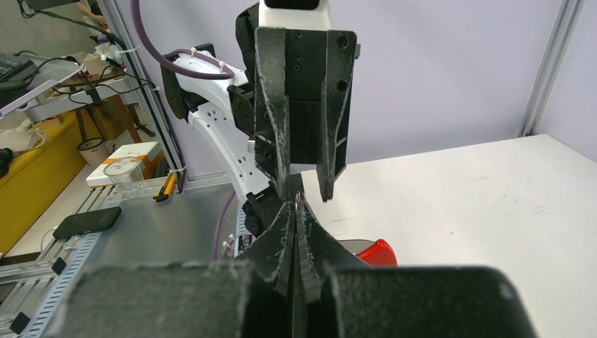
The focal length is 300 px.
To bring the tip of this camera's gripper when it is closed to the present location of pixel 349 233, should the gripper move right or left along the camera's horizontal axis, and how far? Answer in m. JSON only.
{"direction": "right", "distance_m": 0.106}

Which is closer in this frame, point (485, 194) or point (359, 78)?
point (485, 194)

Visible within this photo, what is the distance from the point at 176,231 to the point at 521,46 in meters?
0.960

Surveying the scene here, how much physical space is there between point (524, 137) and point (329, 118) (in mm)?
890

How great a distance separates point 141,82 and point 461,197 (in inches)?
30.23

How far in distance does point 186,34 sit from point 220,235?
0.452 metres

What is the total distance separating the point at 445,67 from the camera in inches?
30.33

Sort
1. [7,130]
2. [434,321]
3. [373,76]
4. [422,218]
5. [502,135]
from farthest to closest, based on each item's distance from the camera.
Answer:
1. [7,130]
2. [502,135]
3. [373,76]
4. [422,218]
5. [434,321]

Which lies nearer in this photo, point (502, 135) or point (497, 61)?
point (497, 61)

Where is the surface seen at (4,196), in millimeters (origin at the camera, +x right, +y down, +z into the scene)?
(-1858, 154, 1901)

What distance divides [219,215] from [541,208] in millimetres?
705

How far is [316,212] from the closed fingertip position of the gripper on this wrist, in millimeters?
555

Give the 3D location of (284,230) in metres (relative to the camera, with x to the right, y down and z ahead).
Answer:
(-0.005, 0.020, 0.104)

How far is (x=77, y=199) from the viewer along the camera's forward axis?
2250mm

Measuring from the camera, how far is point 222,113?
0.544 meters

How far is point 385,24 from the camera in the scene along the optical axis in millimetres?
701

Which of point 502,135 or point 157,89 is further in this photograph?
point 502,135

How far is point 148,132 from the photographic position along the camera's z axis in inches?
111.51

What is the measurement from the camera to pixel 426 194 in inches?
27.63

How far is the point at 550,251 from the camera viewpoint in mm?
539

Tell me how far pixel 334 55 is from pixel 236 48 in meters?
0.547

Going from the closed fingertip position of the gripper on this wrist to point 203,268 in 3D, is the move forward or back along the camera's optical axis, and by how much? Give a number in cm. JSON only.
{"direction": "back", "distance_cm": 11.6}

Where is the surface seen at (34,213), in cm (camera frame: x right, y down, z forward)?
(-184.2, 29.3, 209.5)

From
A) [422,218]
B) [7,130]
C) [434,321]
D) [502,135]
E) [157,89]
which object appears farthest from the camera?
[7,130]

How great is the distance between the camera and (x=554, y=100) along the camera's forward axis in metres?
0.799

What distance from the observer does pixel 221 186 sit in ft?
2.728

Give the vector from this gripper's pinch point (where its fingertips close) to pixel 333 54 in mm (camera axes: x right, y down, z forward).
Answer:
(25, -99, 62)
